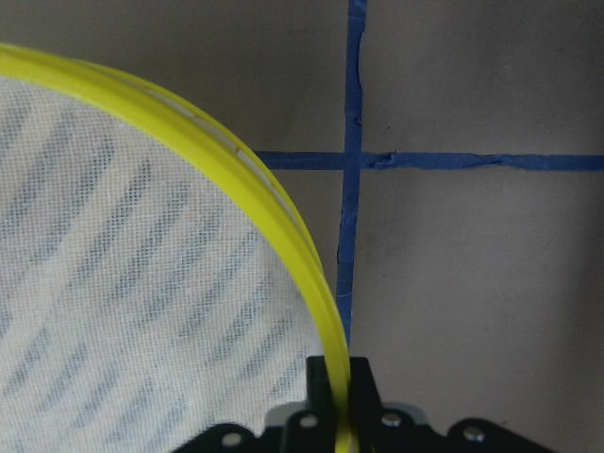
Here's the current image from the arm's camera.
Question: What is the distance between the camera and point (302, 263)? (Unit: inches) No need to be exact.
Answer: Roughly 5 in

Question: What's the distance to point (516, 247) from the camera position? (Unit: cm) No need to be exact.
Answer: Roughly 28 cm

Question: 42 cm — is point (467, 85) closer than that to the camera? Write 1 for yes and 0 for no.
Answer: 1

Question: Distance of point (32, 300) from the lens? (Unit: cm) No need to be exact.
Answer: Roughly 16 cm

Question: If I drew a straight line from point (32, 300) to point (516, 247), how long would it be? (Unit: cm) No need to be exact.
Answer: Roughly 26 cm

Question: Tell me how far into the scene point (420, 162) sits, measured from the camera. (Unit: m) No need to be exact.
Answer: Roughly 0.26 m

